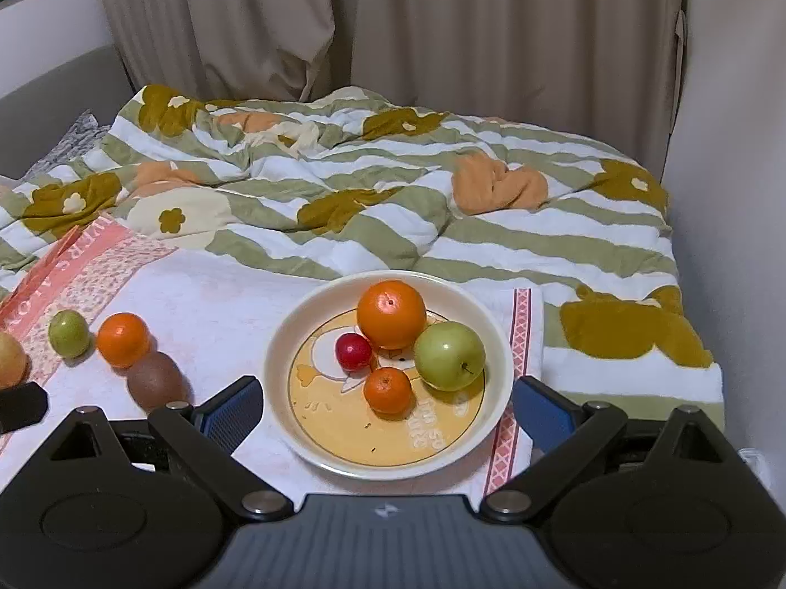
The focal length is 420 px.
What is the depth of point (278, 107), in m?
1.357
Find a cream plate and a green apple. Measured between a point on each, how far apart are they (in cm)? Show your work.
Cream plate: pixel (442, 298), depth ≈ 37.6 cm
Green apple: pixel (449, 351), depth ≈ 30.0 cm
Difference in the image plane ≈ 3.6 cm
Depth difference = 37.6 - 30.0 = 7.6 cm
Distance = √(difference in the image plane² + depth difference²) = √(3.6² + 7.6²) = 8.4 cm
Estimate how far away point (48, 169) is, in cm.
103.1
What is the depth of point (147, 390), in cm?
30.1
